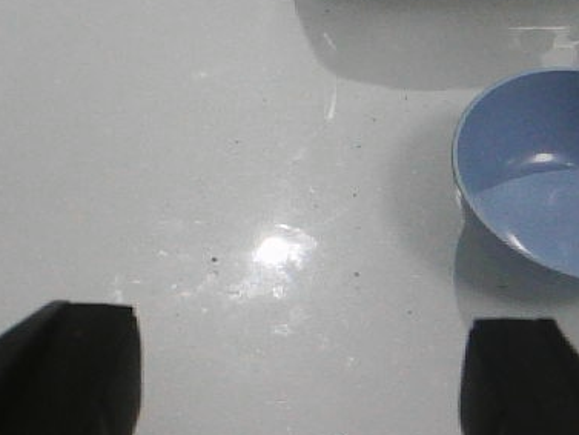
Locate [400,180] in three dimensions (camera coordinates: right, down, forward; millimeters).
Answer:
(65, -22, 441)

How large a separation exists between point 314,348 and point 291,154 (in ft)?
0.413

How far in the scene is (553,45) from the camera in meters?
0.499

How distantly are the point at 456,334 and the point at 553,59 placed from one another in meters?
0.215

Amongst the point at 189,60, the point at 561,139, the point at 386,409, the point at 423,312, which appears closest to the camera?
the point at 386,409

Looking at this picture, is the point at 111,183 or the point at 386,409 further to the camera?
the point at 111,183

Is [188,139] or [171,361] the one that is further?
[188,139]

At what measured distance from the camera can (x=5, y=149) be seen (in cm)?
46.2

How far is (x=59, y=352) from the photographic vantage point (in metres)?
0.103

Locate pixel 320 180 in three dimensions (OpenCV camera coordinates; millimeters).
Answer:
(18, -22, 442)

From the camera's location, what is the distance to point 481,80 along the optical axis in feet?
1.585

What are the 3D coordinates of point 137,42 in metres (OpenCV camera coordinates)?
(-0.103, -0.119, 0.511)

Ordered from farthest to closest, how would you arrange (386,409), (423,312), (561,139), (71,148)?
(71,148) > (561,139) > (423,312) > (386,409)

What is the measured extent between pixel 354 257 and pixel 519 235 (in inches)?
3.66

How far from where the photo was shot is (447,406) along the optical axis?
36.6 centimetres

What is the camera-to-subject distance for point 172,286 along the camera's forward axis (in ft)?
1.333

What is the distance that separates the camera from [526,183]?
431mm

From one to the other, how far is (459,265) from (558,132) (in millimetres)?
99

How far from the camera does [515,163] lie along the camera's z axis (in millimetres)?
433

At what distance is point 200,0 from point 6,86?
0.144 metres

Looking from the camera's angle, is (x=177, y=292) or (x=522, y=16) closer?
(x=177, y=292)

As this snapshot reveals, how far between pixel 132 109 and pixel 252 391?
202mm

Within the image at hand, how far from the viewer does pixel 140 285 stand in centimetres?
40.7
